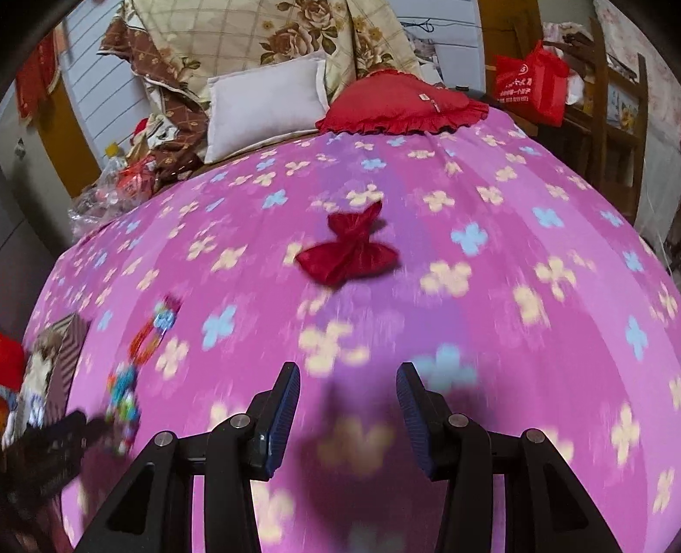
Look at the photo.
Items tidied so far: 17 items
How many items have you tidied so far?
I have tidied 17 items so far.
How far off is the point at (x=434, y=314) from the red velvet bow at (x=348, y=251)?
85 millimetres
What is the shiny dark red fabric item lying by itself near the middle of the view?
A bow
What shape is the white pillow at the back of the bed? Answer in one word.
Rectangular
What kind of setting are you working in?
I am working over a bed in a bedroom.
